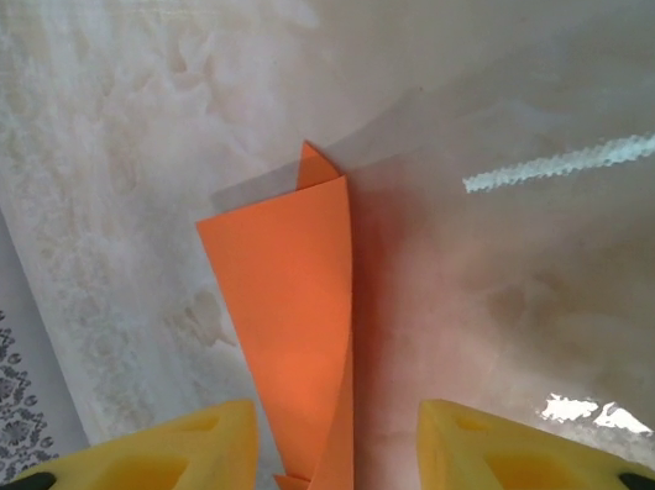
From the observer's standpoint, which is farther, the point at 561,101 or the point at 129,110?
the point at 129,110

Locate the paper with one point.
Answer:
(293, 294)

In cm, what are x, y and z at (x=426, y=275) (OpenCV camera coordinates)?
(2.3, 0.7, 11.2)

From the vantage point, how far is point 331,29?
11.1cm

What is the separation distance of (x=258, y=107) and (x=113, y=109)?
0.118 meters

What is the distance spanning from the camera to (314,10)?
114 millimetres

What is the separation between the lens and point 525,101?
83mm

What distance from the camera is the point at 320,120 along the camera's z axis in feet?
0.405

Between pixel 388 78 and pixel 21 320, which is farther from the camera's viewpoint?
pixel 21 320

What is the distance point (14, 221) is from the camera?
0.539 meters

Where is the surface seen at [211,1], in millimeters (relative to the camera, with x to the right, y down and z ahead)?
(-34, -72, 143)

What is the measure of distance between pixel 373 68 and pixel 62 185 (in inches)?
11.81

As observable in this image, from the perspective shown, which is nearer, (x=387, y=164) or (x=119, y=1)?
(x=387, y=164)

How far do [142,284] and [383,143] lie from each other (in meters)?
0.201

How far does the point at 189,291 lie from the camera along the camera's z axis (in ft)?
0.729

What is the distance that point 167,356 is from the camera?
0.902 ft

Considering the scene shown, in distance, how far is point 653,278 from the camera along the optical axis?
3.02 inches

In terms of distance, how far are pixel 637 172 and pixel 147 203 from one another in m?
0.202
